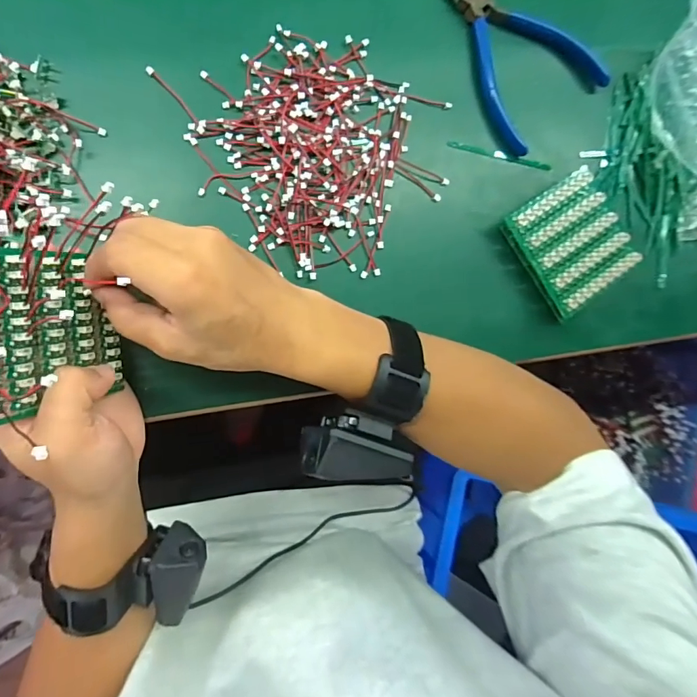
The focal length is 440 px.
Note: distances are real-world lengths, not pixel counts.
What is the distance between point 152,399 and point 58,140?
0.599 feet

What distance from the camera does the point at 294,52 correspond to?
0.29m

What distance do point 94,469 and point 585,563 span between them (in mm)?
270

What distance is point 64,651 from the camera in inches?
11.69

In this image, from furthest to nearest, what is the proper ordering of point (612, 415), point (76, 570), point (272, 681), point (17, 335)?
1. point (612, 415)
2. point (272, 681)
3. point (76, 570)
4. point (17, 335)

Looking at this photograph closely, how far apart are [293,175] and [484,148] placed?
0.15 metres

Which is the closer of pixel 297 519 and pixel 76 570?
pixel 76 570

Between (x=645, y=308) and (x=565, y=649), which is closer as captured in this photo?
(x=565, y=649)

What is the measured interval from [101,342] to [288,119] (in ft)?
0.64

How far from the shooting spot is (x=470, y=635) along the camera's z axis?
318 millimetres

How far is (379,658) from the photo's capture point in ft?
0.97

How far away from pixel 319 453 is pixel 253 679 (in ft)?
0.54

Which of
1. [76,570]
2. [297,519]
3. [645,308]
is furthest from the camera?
[297,519]

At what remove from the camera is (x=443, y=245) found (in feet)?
1.08

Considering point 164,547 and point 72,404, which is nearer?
point 72,404

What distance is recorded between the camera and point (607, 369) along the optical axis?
2.651 ft

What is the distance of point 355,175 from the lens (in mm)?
308

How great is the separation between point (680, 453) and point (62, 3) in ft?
3.53

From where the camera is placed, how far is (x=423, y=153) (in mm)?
324

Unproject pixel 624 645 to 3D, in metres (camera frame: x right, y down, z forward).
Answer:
(0.132, 0.143, 0.250)

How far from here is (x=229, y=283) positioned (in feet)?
0.68

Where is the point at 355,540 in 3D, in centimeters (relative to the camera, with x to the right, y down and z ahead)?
(0.2, 16.5, 41.1)

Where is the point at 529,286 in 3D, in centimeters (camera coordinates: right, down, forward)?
(13.7, -5.1, 35.1)
